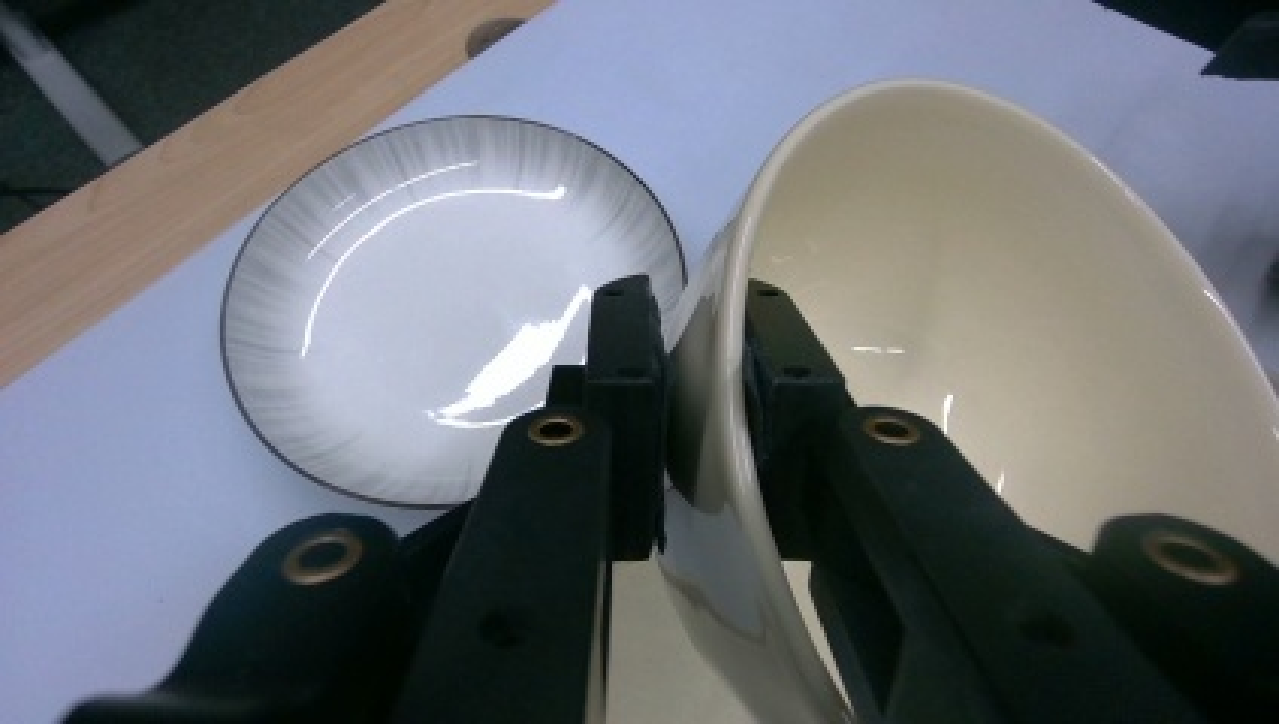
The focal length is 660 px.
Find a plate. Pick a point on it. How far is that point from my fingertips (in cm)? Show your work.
Where the fingertips would meet: pixel (668, 333), depth ≈ 10.8 cm
Plate: pixel (438, 318), depth ≈ 28.5 cm
Ahead = object depth - fingertip depth = 28.5 - 10.8 = 17.7 cm
Right of the fingertips ≈ -9.2 cm
Down from the fingertips ≈ -1.5 cm
Distance = √(ahead² + right² + down²) = √(17.7² + (-9.2)² + (-1.5)²) = 20.0 cm
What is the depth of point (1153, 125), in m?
0.35
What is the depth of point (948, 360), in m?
0.15
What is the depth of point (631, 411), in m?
0.08
